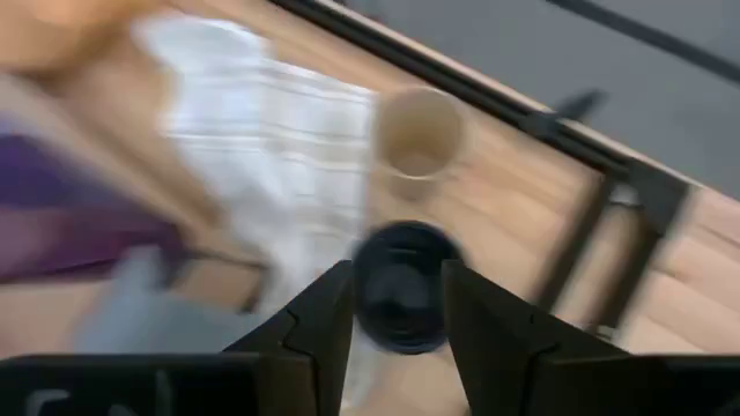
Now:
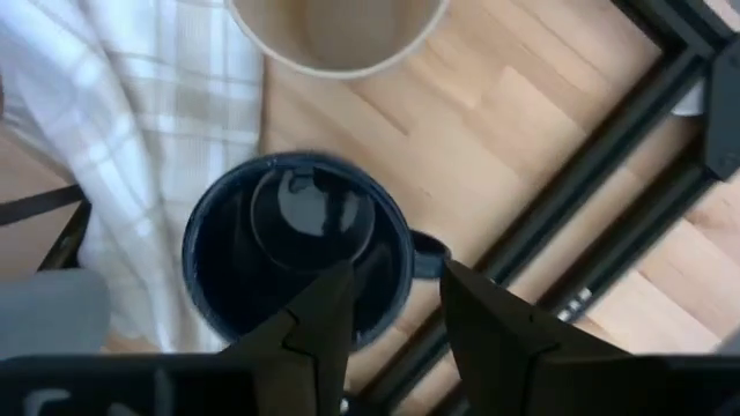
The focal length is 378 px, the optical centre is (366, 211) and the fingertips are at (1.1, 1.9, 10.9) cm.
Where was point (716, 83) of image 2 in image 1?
[637, 185]
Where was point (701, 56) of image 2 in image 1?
[622, 172]
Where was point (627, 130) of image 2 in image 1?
[593, 215]
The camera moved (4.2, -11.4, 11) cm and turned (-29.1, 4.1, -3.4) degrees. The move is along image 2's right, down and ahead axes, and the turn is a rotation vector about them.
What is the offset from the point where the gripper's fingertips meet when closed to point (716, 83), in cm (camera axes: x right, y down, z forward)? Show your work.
Match in image 1: (637, 185)
Lens distortion: small
With the camera's turn undone = (637, 185) rotated by (29.1, -4.1, 3.4) degrees = (646, -8)
Disparity in y = -8 − 83 = -91 px
Pixels from centre = -8 − 211 = -219 px
Depth = (focal length × move down − pixels from centre × move ahead) ÷ disparity = (378 × (-11.4) − (-219) × 11) ÷ (-91) = (-4309.2 − (-2409)) ÷ (-91) = -1900.2 ÷ (-91) = 20.9 cm
Right of the camera = (x − centre x) × depth ÷ focal length = (716 − 366) × 20.9 ÷ 378 = 19.4 cm
Down from the camera = (y − centre y) × depth ÷ focal length = (83 − 211) × 20.9 ÷ 378 = -7.1 cm
From the fingertips = (right, down, depth) − fingertips = (19.4, -7.1, 20.9) − (1.1, 1.9, 10.9) = (18.3, -9.0, 10.0) cm
Between the fingers? no
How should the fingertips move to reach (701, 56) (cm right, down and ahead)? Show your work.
Match in image 1: (622, 172)
Lens distortion: small
With the camera's turn undone = (622, 172) rotated by (29.1, -4.1, 3.4) degrees = (637, -26)
Disparity in y = -26 − 56 = -82 px
Pixels from centre = -26 − 211 = -237 px
Depth = (focal length × move down − pixels from centre × move ahead) ÷ disparity = (378 × (-11.4) − (-237) × 11) ÷ (-82) = (-4309.2 − (-2607)) ÷ (-82) = -1702.2 ÷ (-82) = 20.8 cm
Right of the camera ≈ 18.6 cm
Down from the camera ≈ -8.6 cm
From the fingertips = (right, down, depth) − fingertips = (18.6, -8.6, 20.8) − (1.1, 1.9, 10.9) = (17.5, -10.5, 9.9) cm
Between the fingers? no
